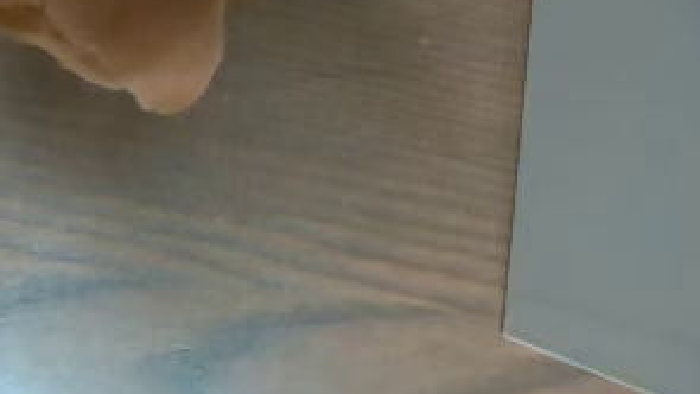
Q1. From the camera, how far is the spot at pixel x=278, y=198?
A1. Somewhere near 28.4 centimeters.

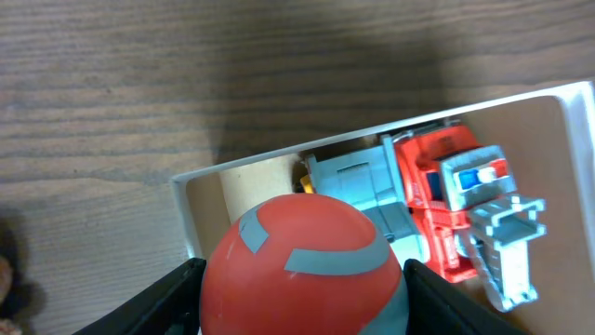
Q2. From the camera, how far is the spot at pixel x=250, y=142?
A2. Somewhere near 22.0 centimeters.

